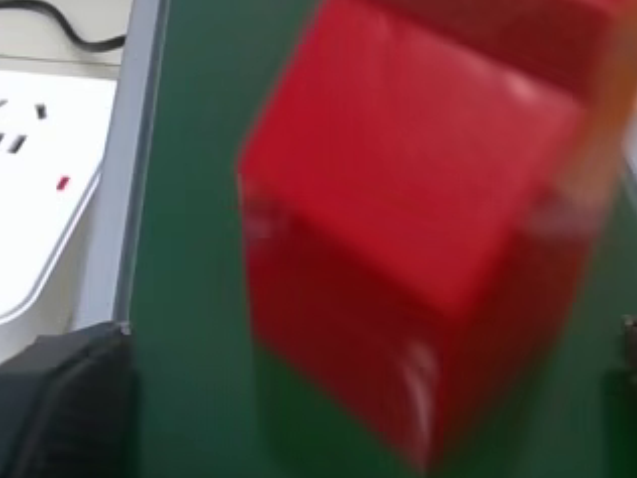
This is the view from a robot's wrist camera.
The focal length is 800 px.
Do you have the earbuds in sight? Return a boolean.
False
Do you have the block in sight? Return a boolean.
True
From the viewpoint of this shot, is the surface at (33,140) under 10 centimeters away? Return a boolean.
False
